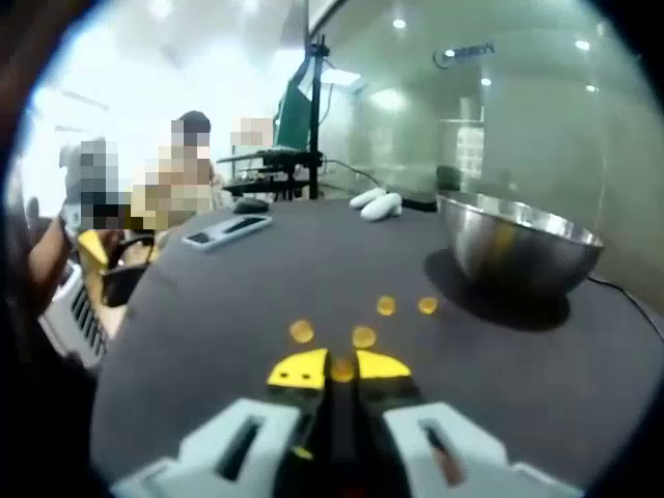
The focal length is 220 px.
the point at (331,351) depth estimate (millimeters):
132
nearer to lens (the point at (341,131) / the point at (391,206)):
point at (391,206)
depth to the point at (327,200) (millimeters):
662
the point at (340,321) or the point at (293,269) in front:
point at (340,321)
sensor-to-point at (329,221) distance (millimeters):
429
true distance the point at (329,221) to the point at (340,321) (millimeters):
291
